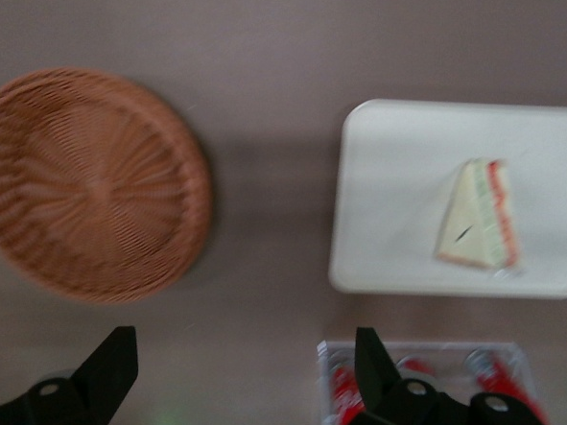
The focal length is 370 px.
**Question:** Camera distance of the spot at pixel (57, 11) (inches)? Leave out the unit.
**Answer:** 16.5

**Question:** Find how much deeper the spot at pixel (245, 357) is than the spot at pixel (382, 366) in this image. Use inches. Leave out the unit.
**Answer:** 18.8

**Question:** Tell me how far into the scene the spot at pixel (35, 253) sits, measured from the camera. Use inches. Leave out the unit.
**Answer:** 19.1

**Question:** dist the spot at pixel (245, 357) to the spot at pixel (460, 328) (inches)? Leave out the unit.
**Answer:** 13.5

